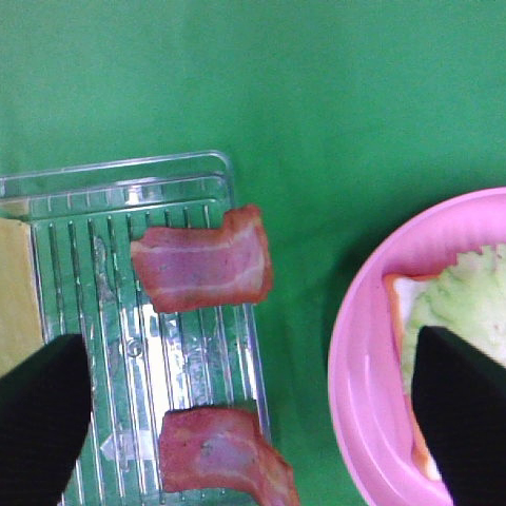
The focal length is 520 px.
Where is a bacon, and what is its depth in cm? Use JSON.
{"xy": [189, 269], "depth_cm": 29.4}
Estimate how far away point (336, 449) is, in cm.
29.6
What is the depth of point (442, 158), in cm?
31.2
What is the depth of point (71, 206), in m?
0.300
